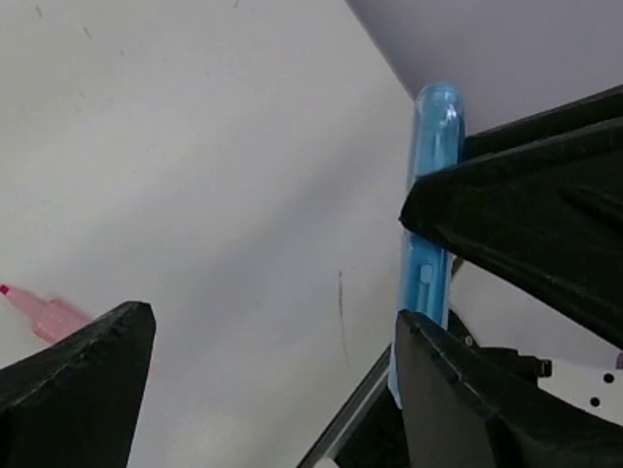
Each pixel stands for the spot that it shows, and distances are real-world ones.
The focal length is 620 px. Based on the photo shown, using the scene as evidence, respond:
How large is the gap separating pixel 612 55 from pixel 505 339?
302 mm

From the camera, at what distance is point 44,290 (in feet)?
1.369

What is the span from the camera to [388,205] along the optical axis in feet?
2.044

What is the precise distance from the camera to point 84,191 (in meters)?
0.449

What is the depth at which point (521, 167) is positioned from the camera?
0.457ft

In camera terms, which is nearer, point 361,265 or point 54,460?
point 54,460

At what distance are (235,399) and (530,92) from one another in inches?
16.57

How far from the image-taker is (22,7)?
454mm

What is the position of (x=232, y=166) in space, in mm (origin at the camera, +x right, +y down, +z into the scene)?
(-67, -57, 527)

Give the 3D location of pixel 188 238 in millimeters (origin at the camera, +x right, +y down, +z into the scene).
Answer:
(-97, 4, 488)

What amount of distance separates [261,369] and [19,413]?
42.7 centimetres

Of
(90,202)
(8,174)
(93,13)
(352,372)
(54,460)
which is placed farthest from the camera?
(352,372)

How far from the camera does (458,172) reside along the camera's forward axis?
0.469 ft

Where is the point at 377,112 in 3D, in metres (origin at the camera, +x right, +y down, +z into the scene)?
(0.068, -0.125, 0.643)

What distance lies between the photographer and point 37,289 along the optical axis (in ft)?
1.359

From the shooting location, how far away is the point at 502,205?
5.60 inches

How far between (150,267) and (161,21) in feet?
0.690

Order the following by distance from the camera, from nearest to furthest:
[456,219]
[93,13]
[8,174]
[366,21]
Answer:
1. [456,219]
2. [8,174]
3. [93,13]
4. [366,21]

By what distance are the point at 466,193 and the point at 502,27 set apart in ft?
1.746

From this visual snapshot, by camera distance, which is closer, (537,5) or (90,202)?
(90,202)

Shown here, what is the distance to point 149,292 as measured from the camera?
1.507 feet

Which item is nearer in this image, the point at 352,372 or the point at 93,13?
the point at 93,13

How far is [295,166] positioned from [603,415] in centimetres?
31.8
